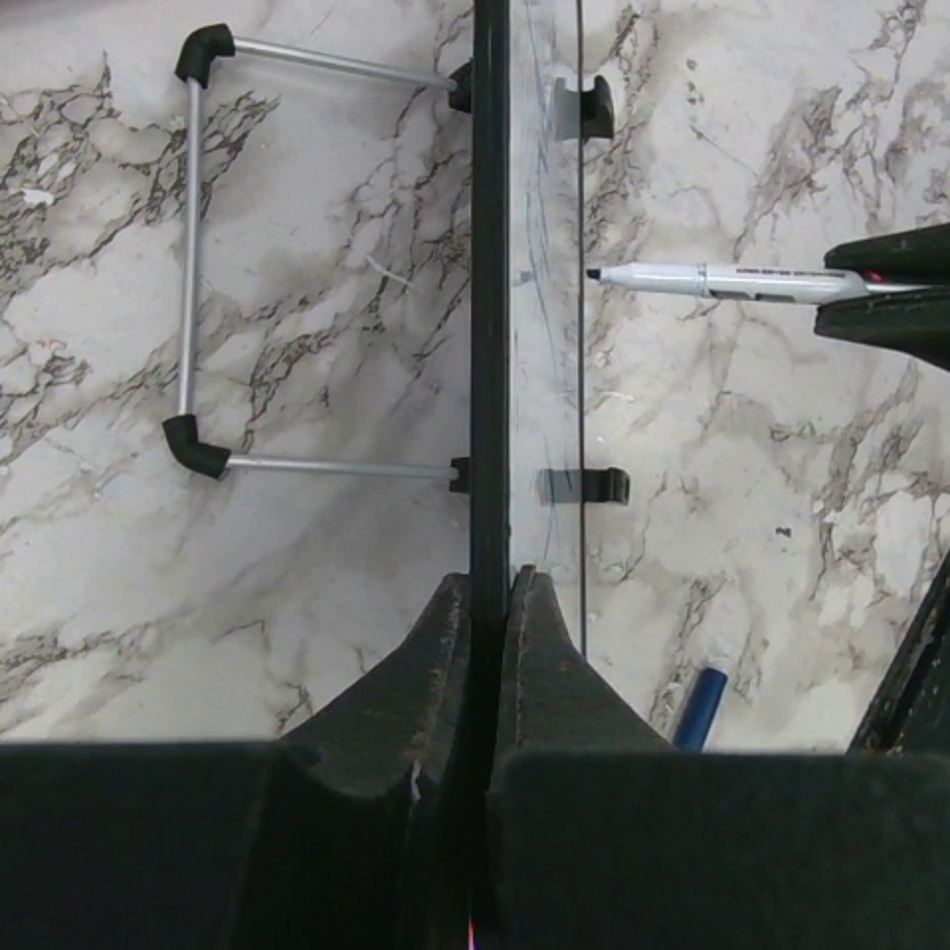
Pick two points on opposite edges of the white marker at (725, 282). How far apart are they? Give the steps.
Real span ≈ 8.6 cm
Opposite edges: (588, 276), (900, 291)
Span in the image = sqrt((900 - 588)^2 + (291 - 276)^2) = 312 px
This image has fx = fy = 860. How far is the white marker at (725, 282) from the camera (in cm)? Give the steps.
Depth = focal length * real span / span in the image = 860 * 8.6 / 312 = 23.7 cm
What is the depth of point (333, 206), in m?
0.32
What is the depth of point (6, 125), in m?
0.28
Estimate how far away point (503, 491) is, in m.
0.12
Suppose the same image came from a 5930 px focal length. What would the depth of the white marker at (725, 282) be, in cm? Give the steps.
Depth = focal length * real span / span in the image = 5930 * 8.6 / 312 = 163.5 cm
